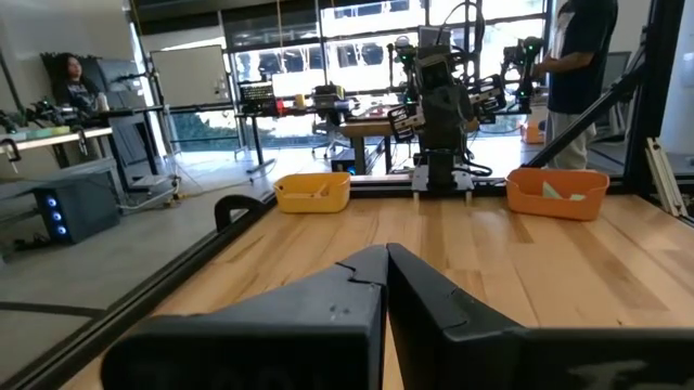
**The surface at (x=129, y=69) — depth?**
379.1 cm

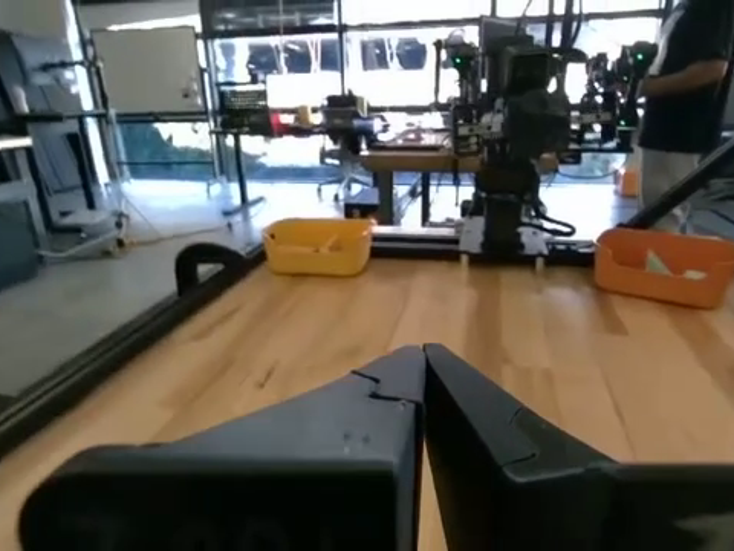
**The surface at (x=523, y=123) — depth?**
52.3 cm

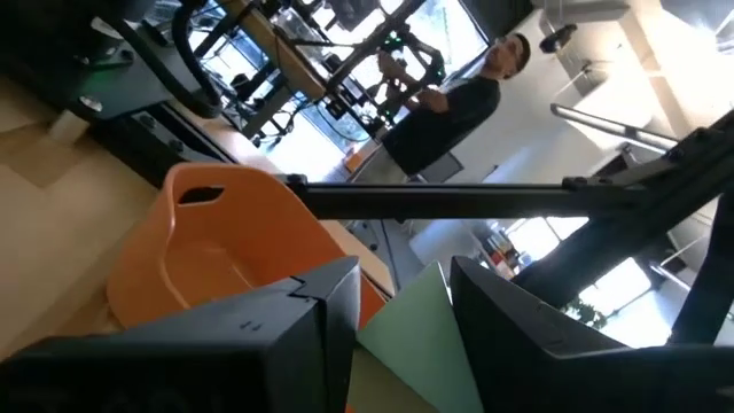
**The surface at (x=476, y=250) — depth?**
394.1 cm

